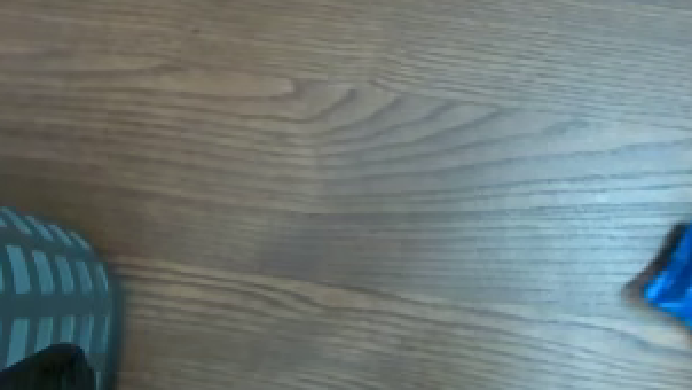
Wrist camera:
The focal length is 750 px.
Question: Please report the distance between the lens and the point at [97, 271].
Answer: Somewhere near 17.3 in.

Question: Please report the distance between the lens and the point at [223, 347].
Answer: Somewhere near 18.6 in.

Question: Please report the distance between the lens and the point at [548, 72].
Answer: Somewhere near 17.9 in.

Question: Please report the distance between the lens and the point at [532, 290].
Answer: Somewhere near 17.5 in.

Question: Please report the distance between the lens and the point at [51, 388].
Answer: Somewhere near 3.6 in.

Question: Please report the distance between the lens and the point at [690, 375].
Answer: Somewhere near 16.7 in.

